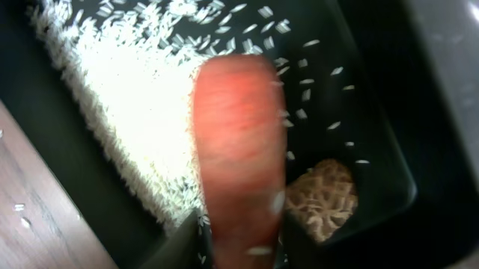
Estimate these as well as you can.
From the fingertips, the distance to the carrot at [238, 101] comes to 50 millimeters.
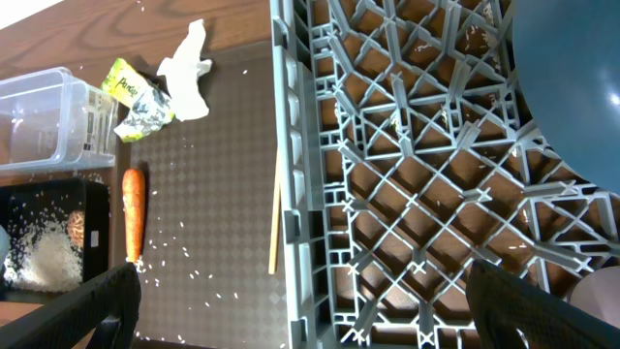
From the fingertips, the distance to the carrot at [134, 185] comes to 431 millimeters.
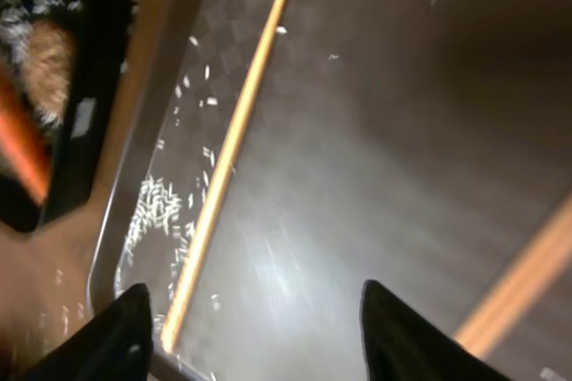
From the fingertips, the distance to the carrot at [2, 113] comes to 251 millimeters.
